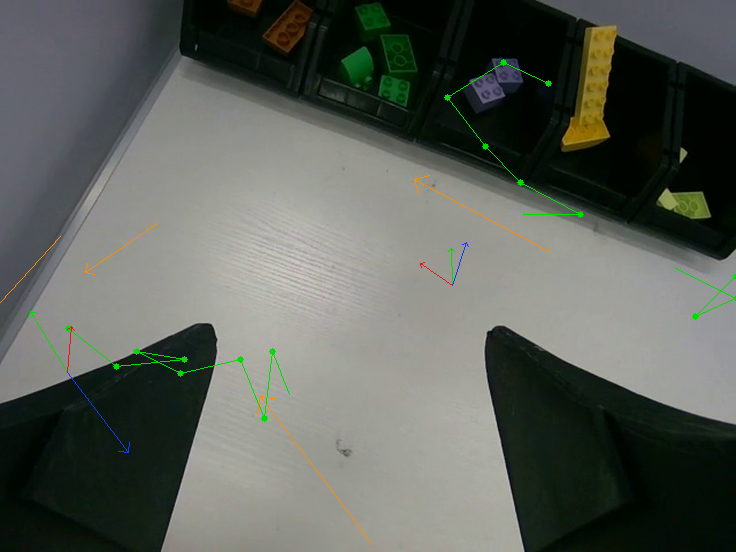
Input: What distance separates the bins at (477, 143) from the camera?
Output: Roughly 44.4 cm from the viewpoint.
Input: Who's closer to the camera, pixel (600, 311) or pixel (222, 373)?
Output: Pixel (222, 373) is in front.
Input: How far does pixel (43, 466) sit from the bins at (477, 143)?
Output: Best guess: 44.0 cm.
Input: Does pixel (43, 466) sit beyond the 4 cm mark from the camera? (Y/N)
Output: Y
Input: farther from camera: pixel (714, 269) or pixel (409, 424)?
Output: Pixel (714, 269) is farther.
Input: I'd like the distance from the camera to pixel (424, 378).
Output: About 41.2 cm.
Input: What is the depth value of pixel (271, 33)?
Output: The depth is 46.6 cm.
